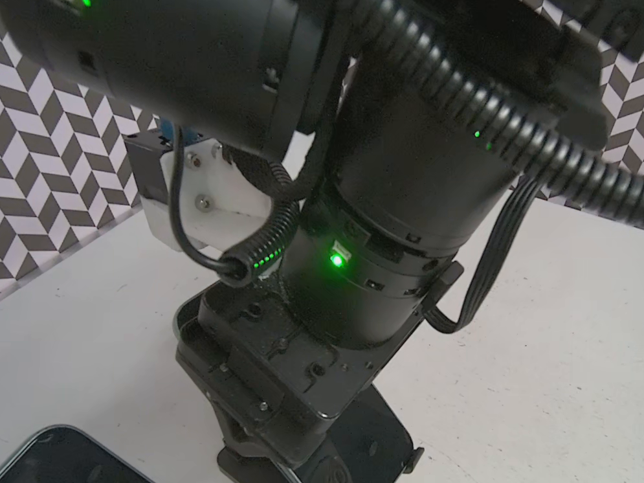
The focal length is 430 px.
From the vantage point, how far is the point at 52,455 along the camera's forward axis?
0.174 meters

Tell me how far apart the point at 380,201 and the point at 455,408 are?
0.875ft

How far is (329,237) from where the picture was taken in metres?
0.142

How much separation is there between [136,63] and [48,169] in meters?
0.478

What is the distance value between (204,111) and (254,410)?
10.3 cm

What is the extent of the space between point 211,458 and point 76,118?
0.384 m

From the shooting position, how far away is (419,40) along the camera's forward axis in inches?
3.57

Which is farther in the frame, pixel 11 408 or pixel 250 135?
pixel 11 408

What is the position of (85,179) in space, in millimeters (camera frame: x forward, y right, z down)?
(552, -258, -57)

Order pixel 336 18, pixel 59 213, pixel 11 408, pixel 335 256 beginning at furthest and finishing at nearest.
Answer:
pixel 59 213, pixel 11 408, pixel 335 256, pixel 336 18

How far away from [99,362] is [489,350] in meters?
0.350

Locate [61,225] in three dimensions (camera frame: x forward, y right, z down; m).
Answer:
(0.541, -0.281, -0.008)

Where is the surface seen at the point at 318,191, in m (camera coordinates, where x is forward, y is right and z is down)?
(0.142, 0.001, -0.013)

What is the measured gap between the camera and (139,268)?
1.634 feet

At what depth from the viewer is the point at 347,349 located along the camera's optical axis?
16.6 cm

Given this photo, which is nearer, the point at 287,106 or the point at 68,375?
the point at 287,106

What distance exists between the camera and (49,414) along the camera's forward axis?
36.4cm

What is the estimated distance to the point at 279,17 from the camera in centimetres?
10.3

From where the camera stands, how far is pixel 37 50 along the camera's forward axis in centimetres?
11.2

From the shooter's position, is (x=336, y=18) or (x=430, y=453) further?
(x=430, y=453)

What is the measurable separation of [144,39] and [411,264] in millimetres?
84

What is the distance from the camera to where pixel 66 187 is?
0.540 metres

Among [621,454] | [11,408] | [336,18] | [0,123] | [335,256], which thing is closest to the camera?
[336,18]
